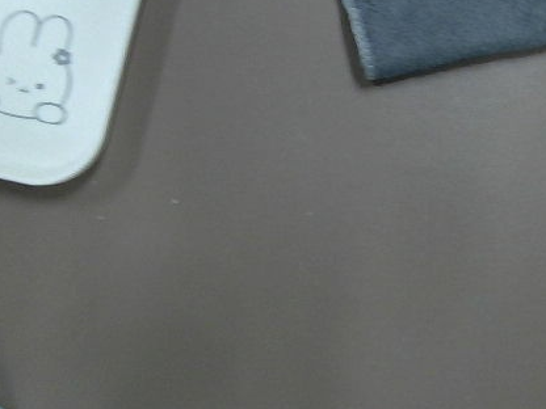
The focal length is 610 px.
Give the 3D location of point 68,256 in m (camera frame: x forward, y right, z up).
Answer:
(0.347, -0.111, -0.028)

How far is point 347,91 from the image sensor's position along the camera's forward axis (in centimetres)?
33.7

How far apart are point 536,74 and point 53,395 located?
1.031 ft

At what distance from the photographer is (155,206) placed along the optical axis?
0.344m

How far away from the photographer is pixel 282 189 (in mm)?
335

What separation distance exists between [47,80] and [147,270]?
12.5 cm

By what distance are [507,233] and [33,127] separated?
27.0 centimetres

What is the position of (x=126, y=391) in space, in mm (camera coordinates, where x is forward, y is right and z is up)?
(335, -76, -98)

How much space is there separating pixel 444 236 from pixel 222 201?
12.2cm

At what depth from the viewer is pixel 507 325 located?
1.022ft

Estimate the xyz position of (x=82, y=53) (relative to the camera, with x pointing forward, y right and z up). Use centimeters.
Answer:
(35.8, -11.0, 8.8)

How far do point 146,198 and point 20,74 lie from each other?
0.348 ft

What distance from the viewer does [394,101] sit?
0.332 m

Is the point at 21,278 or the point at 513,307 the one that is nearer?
the point at 513,307

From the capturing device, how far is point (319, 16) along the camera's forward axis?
34.3 centimetres

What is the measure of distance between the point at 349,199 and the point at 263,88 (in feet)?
0.264

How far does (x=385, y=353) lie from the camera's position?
1.045 ft

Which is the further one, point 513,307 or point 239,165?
point 239,165

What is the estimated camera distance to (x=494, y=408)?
0.308m

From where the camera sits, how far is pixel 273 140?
0.339m

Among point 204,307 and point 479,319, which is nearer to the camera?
point 479,319
